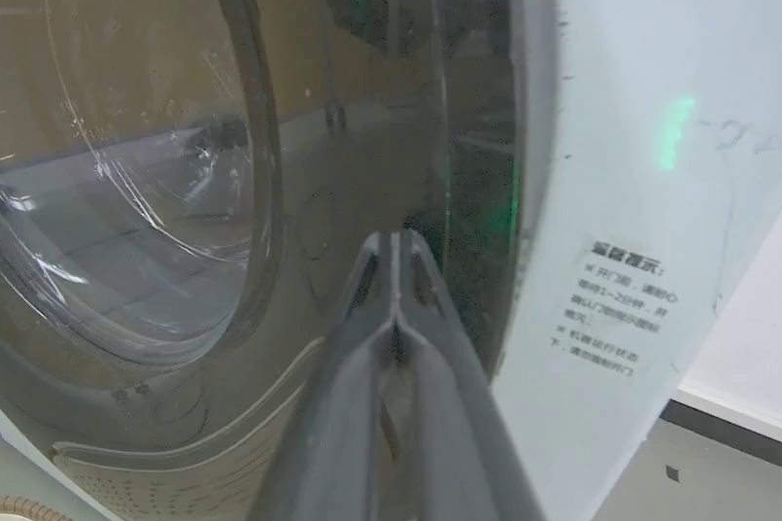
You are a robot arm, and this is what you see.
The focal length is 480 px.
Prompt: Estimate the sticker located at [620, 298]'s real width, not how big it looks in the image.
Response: Roughly 3.1 centimetres.

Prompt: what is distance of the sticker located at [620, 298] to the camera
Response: Roughly 15.7 centimetres.

